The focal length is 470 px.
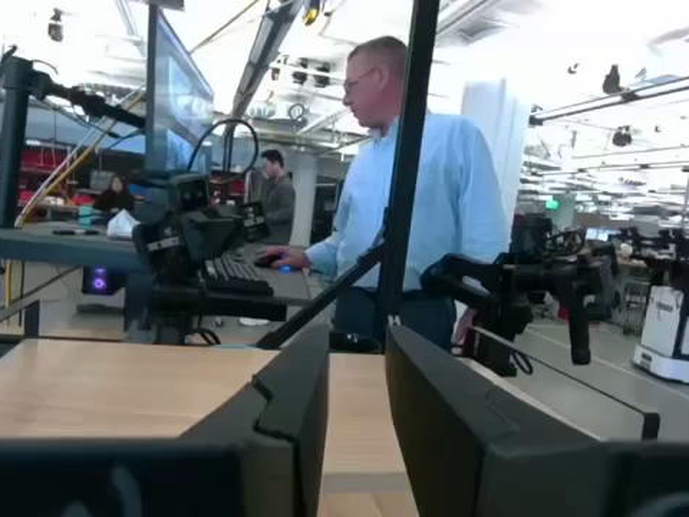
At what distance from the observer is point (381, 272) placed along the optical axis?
0.823 m

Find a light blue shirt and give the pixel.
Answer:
(458,190)

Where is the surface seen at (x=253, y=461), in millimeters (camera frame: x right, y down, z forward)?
(-7, 16, 35)

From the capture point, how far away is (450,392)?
0.071m

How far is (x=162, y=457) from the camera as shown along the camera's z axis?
0.110ft

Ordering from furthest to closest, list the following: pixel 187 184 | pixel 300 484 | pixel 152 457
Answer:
1. pixel 187 184
2. pixel 300 484
3. pixel 152 457

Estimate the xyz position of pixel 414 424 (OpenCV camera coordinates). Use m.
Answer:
(0.012, 0.029, 0.082)

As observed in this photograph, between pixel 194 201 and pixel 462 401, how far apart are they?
56.0 centimetres

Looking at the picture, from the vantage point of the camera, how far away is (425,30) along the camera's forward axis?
33.00 inches

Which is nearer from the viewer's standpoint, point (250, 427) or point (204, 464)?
point (204, 464)

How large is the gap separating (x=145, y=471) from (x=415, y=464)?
0.059m

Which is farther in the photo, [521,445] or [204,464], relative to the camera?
[521,445]

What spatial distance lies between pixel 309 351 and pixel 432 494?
1.26 inches

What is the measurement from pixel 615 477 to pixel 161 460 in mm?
35

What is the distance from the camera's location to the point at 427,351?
0.089m

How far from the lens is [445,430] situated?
0.225ft

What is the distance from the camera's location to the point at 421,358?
8.5 cm

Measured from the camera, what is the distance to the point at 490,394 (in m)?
0.072
